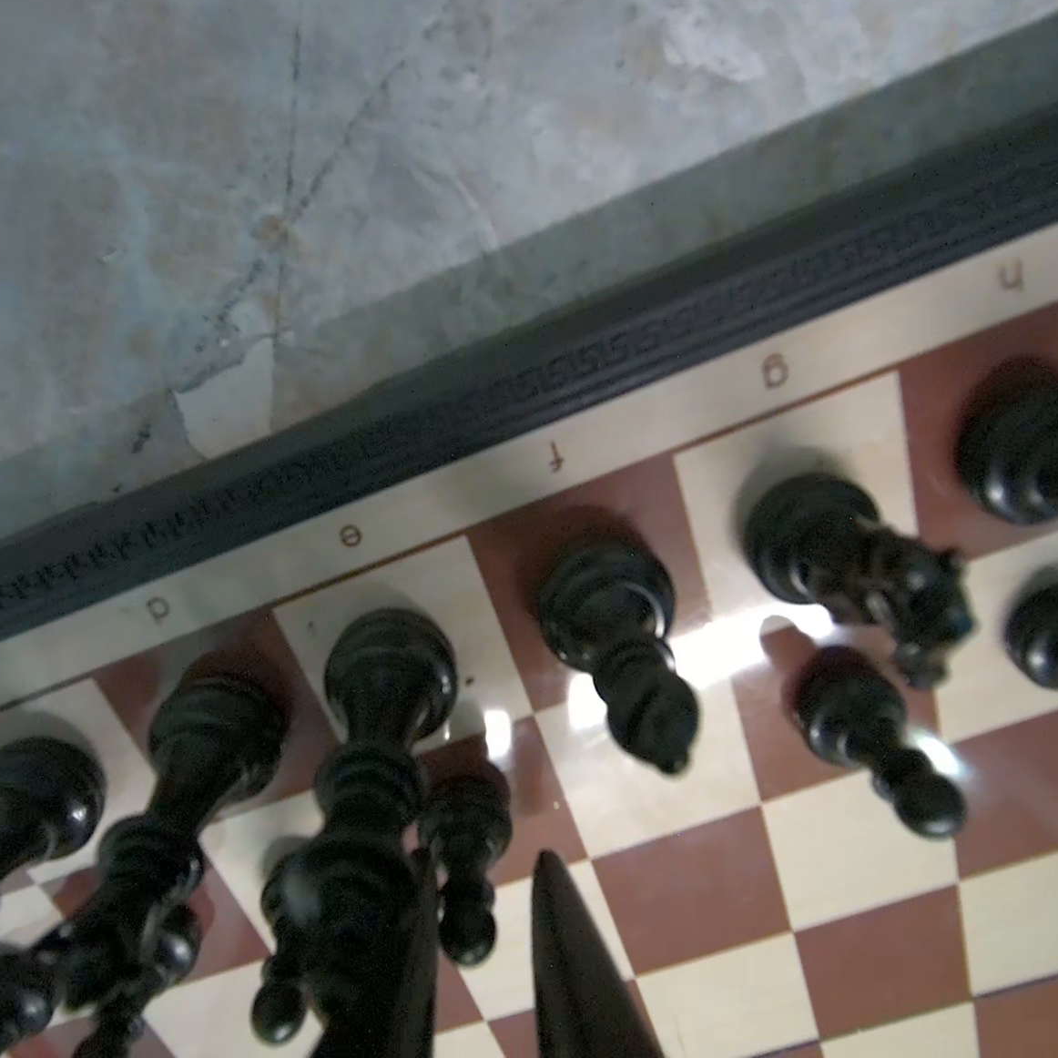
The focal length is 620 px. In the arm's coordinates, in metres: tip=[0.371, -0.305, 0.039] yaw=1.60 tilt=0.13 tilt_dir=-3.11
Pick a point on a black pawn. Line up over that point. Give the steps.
Black pawn: pixel (464, 818)
Going straight down, the gripper lands at: (478, 882)
Error right in the image ~ -0.002 m
Error up in the image ~ 0.004 m
Image right, in the arm's axes = (cos(yaw), sin(yaw)) = (cos(1.60), sin(1.60)) = (-0.029, 1.000)
Image up, in the arm's axes = (-sin(yaw), cos(yaw)) = (-1.000, -0.029)
Move = error right * image right + error up * image up = -0.002 * (-0.029, 1.000) + 0.004 * (-1.000, -0.029) = (-0.004, -0.002) m
Target = tip + move = (0.371, -0.305) + (-0.004, -0.002) = (0.367, -0.307) m
Distance to move = sqrt((-0.004)**2 + (-0.002)**2) = 0.004 m
Already lined up (within 0.02 m)? 0.004 < 0.02, so yes
